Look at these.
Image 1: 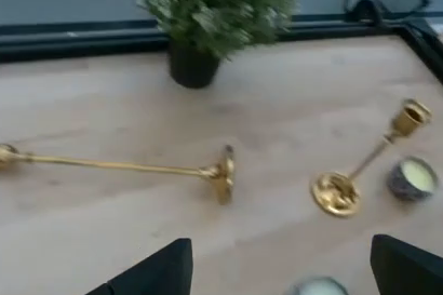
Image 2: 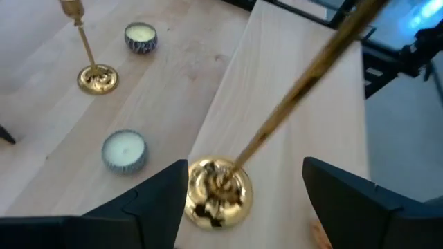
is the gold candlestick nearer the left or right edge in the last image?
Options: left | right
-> left
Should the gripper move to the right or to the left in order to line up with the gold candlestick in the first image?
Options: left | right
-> right
